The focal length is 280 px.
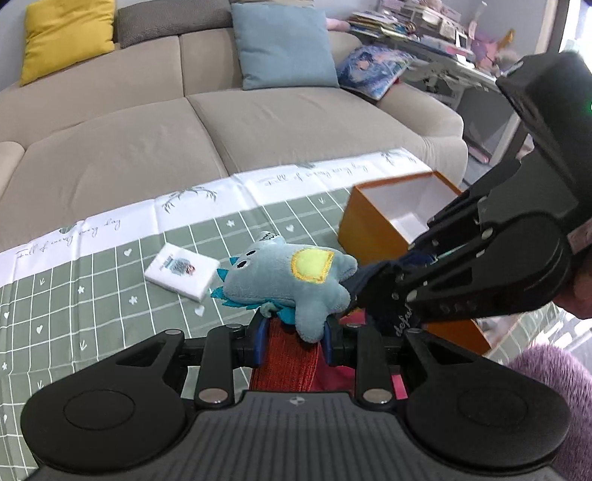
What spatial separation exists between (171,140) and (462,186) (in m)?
1.563

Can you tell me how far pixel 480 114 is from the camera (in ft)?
5.674

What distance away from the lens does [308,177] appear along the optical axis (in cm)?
59.5

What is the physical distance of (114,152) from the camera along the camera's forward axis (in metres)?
0.599

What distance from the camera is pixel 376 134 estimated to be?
0.810m

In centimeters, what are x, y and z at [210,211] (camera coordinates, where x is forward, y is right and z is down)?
(49.1, -15.6, -5.4)

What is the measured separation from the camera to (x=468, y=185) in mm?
1494

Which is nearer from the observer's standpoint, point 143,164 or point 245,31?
point 143,164

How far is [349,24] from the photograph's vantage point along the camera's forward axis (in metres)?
1.209

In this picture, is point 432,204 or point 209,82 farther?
point 209,82

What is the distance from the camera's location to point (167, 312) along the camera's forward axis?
346 millimetres

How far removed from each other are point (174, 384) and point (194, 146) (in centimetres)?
67.9

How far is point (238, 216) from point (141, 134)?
1.528ft

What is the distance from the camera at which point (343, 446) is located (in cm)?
4.3

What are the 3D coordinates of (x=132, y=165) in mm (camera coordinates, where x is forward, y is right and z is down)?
(566, -388, -180)

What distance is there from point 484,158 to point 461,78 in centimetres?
97.1

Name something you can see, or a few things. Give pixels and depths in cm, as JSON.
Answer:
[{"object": "green cloth", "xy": [89, 297], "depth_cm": 33.5}, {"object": "white card", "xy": [180, 271], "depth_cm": 37.5}, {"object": "orange box", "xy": [373, 222], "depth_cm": 37.6}, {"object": "dinosaur", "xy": [291, 282], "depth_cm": 12.6}]

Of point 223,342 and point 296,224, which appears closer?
point 223,342
